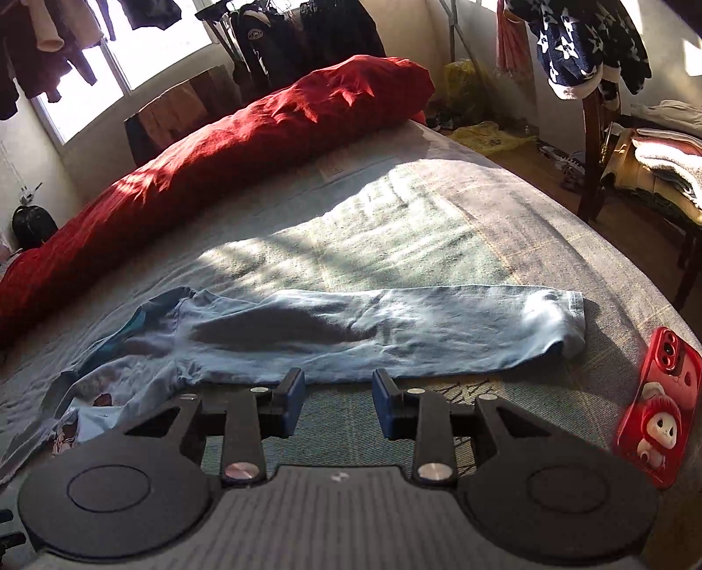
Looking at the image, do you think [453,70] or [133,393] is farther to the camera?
[453,70]

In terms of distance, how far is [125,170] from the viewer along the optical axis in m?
1.965

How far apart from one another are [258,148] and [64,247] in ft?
2.267

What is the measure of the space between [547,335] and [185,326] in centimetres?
40.2

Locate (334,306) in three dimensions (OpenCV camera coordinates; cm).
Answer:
(-0.5, 0.5, 33.4)

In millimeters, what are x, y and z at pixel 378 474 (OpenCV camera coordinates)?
(8, 33, 57)

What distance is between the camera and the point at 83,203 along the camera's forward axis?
6.587ft

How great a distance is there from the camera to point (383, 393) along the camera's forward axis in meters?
0.109

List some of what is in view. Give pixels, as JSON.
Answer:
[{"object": "star-patterned garment", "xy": [584, 48]}, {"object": "red phone case", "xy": [658, 408]}]

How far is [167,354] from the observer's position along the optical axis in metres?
0.367

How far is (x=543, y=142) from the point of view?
1308 millimetres

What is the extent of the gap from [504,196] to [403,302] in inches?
9.38

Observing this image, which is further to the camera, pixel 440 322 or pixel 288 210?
pixel 288 210

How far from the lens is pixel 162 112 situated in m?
1.382

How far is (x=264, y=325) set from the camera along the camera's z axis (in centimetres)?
33.7

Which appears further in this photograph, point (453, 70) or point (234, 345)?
point (453, 70)

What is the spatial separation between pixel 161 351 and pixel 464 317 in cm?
36.0

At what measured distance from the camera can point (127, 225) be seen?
2.194ft
